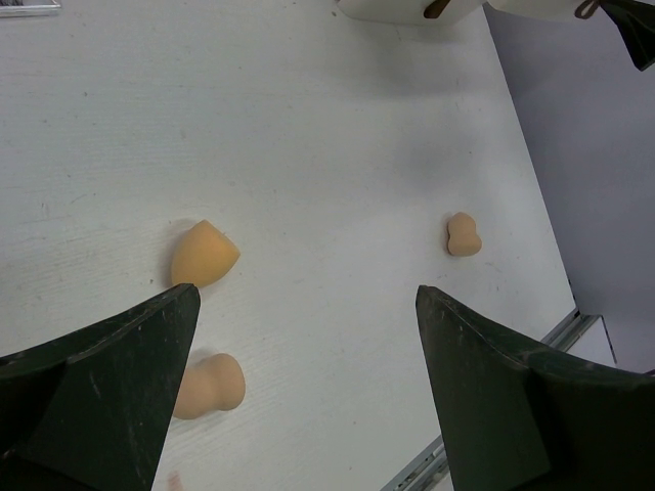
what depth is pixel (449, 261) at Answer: It's about 498 millimeters away.
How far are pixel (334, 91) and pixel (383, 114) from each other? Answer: I'd say 74 millimeters.
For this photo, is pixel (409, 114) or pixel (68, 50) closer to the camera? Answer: That would be pixel (68, 50).
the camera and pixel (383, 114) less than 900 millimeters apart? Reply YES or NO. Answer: YES
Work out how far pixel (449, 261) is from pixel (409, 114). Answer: Looks like 191 millimeters.
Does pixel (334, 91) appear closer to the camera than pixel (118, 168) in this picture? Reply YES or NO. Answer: NO
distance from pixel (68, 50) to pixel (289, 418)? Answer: 319 millimeters or so.
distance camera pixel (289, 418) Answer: The camera is 328 millimeters from pixel (289, 418).
